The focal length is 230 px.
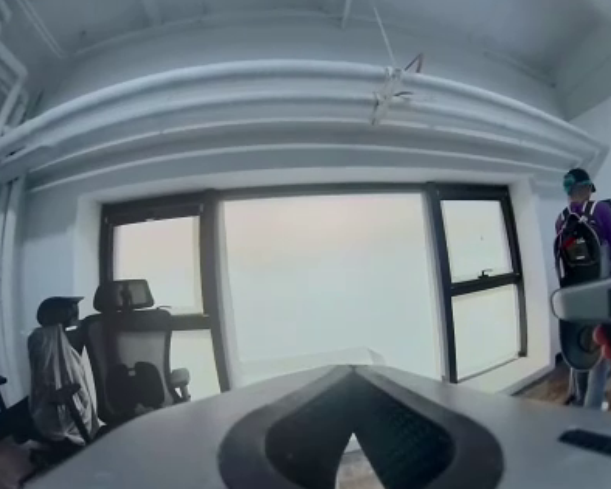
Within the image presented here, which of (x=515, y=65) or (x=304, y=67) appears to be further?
(x=515, y=65)

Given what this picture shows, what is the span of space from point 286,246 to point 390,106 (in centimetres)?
116.7

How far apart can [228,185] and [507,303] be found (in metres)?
2.668

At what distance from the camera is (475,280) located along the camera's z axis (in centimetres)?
167.3

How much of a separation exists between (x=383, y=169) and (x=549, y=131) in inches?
61.18

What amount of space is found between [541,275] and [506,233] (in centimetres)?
54.2

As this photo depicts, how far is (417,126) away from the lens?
1359mm

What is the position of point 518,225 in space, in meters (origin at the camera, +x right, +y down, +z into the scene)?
(2.066, -0.193, 1.700)

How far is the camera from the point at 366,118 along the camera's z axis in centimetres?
129.0

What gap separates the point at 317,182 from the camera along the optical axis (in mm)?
1738

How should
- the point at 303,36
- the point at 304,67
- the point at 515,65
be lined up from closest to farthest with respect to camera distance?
the point at 304,67
the point at 303,36
the point at 515,65

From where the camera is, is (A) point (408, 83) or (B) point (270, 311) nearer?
(A) point (408, 83)

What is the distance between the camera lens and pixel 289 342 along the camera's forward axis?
1627 millimetres

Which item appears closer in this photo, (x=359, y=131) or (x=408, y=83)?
(x=408, y=83)

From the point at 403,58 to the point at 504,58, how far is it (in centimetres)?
156.4

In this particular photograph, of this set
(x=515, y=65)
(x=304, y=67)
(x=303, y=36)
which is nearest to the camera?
(x=304, y=67)

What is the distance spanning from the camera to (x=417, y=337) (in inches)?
64.78

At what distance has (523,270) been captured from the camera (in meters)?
1.653

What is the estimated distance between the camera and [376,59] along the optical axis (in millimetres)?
1492

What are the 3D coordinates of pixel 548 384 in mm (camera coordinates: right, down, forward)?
(1940, 1193, 1105)

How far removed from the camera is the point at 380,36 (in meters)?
1.539

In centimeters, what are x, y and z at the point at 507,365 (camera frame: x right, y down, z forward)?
(181.8, 115.0, 150.3)

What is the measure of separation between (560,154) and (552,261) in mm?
1173
